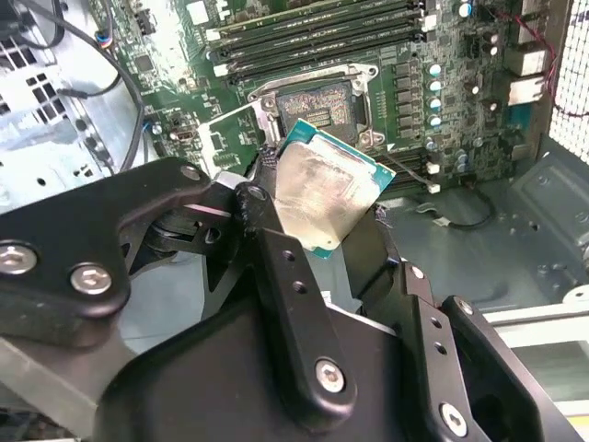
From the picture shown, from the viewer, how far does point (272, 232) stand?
94 mm

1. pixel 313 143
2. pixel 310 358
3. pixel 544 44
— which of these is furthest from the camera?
pixel 544 44

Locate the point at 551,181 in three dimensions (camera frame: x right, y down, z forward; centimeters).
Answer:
(17.7, -2.6, 24.7)

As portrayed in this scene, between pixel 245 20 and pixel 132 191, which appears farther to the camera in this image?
pixel 245 20

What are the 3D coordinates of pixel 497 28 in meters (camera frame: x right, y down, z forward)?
(0.145, -0.135, 0.255)

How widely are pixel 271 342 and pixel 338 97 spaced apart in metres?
0.249

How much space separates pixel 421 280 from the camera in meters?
0.117

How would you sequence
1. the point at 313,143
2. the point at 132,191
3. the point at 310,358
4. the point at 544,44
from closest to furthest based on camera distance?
the point at 310,358 < the point at 132,191 < the point at 313,143 < the point at 544,44

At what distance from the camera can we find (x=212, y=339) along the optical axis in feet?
0.214

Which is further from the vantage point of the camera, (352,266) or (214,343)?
(352,266)

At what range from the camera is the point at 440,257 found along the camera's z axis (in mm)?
277

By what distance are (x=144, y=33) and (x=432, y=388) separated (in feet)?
0.949

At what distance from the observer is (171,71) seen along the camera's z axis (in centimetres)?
28.0

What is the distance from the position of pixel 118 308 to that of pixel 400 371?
6.0 cm

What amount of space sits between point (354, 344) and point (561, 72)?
0.258 m

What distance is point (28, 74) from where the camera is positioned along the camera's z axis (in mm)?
273

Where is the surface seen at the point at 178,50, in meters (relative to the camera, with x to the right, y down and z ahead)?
(-0.086, -0.126, 0.271)

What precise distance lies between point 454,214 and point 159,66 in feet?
0.871

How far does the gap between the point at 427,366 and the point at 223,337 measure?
0.043 metres

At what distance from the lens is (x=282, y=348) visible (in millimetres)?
65

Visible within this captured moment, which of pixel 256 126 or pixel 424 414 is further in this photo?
pixel 256 126

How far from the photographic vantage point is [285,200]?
148 mm

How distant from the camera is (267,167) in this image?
0.135 m
